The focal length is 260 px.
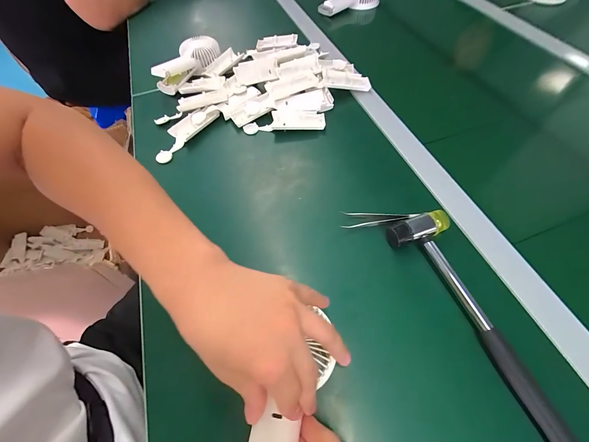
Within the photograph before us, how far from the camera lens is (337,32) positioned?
0.70 metres

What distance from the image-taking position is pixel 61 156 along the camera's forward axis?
22.1cm

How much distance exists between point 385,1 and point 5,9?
110.9cm

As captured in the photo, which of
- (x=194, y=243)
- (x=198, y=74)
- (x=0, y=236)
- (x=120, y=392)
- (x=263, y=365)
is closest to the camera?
(x=263, y=365)

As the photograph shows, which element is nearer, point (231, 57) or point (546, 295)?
point (546, 295)

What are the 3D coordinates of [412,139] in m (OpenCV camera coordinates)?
(0.178, -0.123, 0.399)

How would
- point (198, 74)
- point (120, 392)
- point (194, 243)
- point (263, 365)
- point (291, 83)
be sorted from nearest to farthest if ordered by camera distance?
point (263, 365) < point (194, 243) < point (120, 392) < point (291, 83) < point (198, 74)

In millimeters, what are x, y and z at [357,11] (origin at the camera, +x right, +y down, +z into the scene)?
(156, -524, 660)

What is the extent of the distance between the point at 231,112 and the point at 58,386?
420mm

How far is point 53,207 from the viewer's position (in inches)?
34.97

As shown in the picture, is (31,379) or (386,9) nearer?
(31,379)

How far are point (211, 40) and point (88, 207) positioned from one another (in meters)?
0.49

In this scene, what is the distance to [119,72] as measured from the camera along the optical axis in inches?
35.42

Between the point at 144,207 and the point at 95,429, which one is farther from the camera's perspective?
the point at 95,429

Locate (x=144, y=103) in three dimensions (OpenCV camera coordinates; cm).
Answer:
(-29.7, -23.3, 52.3)

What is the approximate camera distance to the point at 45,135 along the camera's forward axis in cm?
22.0

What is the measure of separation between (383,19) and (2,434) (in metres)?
0.96

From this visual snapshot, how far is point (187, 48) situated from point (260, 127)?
0.847ft

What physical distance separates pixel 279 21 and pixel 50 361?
896mm

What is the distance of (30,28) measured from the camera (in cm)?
82.8

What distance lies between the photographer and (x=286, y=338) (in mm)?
170

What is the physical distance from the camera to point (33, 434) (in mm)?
204

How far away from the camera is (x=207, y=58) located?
547mm
